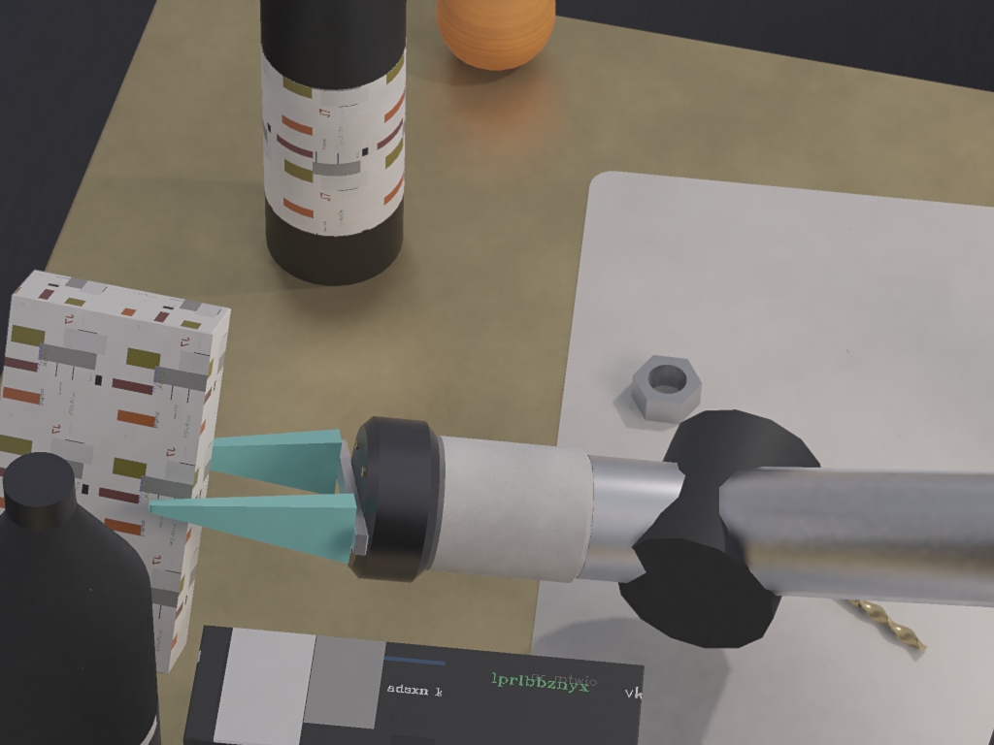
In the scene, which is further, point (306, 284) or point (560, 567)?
point (306, 284)

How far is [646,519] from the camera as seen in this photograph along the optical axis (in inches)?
73.20

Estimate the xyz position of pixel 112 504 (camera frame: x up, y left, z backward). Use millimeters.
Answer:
(-62, 181, -1829)

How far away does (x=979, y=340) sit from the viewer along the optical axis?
2108 mm

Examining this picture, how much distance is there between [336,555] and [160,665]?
105mm

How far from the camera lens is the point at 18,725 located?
168.3 cm

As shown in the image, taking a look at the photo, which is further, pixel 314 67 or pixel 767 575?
pixel 314 67

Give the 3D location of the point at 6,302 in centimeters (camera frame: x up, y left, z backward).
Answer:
(5.6, 38.8, -307.0)

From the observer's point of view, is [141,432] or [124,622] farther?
[141,432]

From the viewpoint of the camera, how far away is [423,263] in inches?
84.06

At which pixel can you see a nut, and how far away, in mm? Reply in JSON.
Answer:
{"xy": [667, 376], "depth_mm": 2074}

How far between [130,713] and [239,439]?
22.4cm

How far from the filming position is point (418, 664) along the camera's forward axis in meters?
1.581

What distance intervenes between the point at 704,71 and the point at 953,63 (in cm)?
107.5

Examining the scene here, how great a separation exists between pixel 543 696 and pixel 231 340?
1.860 feet

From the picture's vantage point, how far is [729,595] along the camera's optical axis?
6.104 feet

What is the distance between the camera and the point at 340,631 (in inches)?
77.41

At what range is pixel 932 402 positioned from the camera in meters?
2.077
